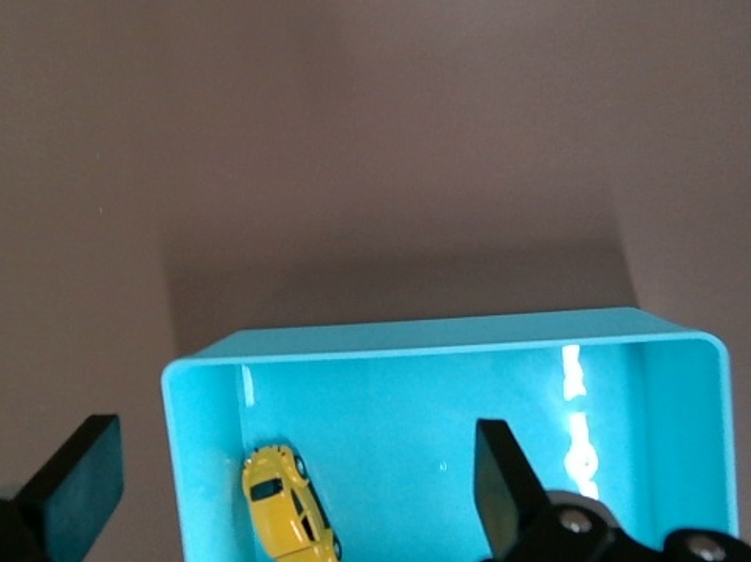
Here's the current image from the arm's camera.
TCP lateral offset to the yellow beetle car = Left by 20 millimeters
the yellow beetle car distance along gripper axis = 246 millimeters
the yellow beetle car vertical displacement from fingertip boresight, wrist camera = Down by 201 millimeters
